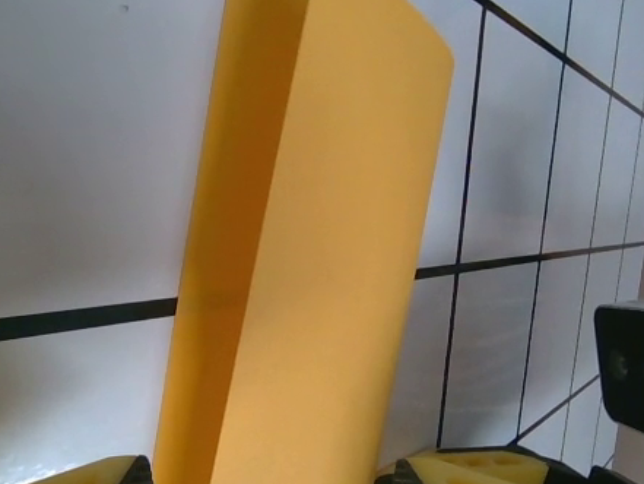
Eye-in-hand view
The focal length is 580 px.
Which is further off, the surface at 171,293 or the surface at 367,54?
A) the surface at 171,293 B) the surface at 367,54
B
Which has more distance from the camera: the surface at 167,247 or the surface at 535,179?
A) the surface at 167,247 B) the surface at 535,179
B
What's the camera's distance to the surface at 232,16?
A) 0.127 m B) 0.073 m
A
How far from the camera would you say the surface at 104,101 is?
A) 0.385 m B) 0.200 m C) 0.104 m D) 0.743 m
C
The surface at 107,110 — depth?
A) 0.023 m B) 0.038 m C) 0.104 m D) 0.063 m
C
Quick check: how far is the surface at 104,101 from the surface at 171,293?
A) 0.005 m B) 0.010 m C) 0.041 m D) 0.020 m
C
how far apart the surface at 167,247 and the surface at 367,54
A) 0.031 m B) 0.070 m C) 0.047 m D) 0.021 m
B
